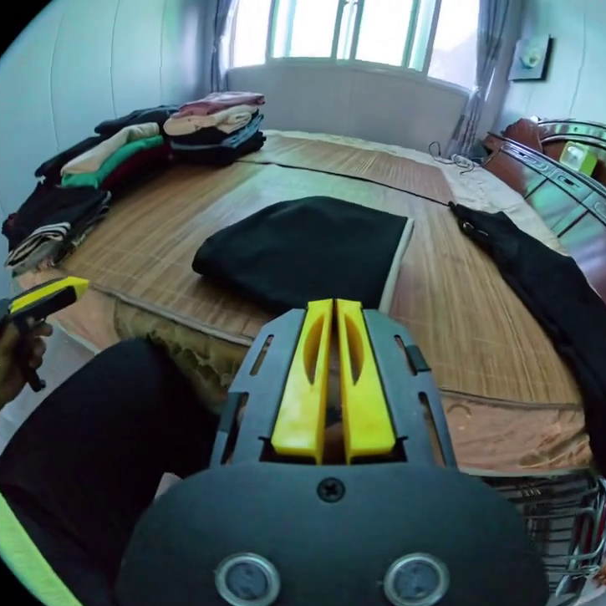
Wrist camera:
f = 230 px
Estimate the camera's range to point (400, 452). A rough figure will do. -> 54 mm
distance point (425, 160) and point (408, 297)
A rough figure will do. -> 1256 mm
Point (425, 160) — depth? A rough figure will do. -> 1119 mm
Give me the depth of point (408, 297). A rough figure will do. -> 362 mm
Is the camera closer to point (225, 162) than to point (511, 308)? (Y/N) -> N
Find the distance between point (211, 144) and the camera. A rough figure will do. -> 785 mm
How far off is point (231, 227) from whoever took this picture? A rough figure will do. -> 420 mm
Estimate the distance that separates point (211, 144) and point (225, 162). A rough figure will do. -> 96 mm
